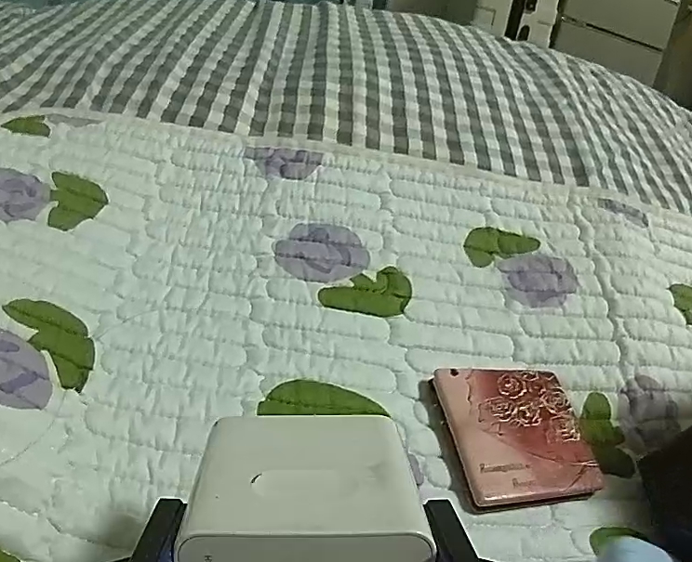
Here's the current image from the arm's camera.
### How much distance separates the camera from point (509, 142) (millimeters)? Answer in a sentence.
From the viewpoint of this photo, point (509, 142) is 388 mm away.

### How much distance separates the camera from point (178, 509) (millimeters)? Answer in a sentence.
From the viewpoint of this photo, point (178, 509) is 103 mm away.

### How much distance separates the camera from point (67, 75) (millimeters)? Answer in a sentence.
From the viewpoint of this photo, point (67, 75) is 344 mm away.

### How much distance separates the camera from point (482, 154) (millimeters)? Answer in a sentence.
From the viewpoint of this photo, point (482, 154) is 373 mm away.

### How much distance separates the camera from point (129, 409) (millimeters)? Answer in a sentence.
From the viewpoint of this photo, point (129, 409) is 194 mm away.

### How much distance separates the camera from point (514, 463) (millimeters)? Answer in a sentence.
From the viewpoint of this photo, point (514, 463) is 214 mm away.

